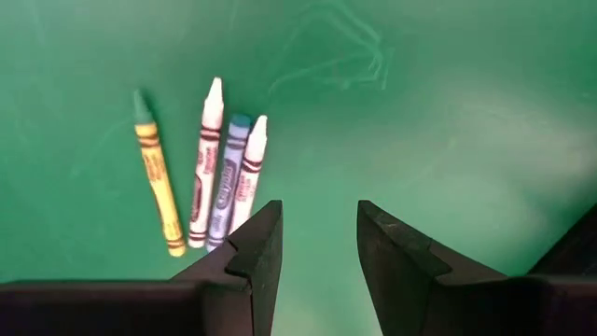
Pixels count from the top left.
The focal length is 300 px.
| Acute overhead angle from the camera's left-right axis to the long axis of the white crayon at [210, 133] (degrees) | 76 deg |
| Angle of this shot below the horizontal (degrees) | 62 deg |
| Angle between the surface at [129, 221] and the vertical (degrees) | 90 deg |
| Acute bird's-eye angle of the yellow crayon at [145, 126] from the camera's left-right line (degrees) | 88 deg |
